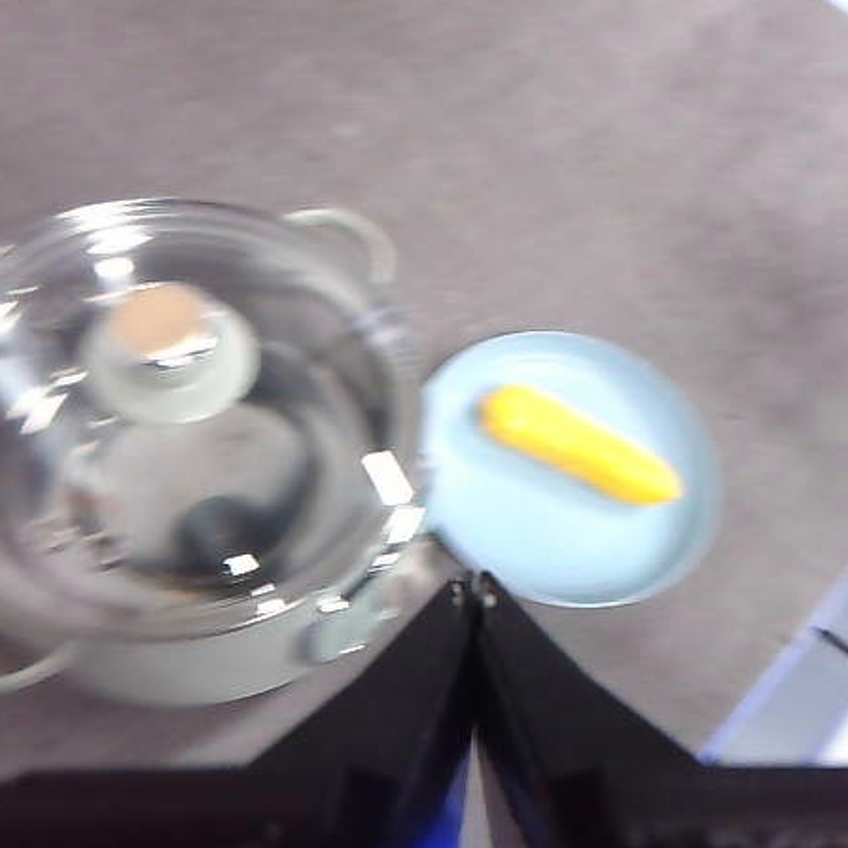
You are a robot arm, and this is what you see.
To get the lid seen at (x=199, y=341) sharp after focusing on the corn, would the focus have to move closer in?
Yes
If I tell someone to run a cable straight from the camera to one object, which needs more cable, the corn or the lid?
The corn
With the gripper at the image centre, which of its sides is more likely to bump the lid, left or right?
Left
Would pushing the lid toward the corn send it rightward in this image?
Yes
